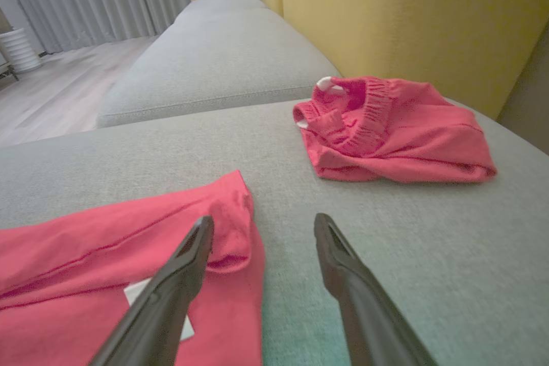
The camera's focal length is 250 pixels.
Q1. How wide do my fingers need to spread to hold the bunched garment at (392, 131) (metres)? Answer in JSON.
A1. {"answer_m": 0.080}

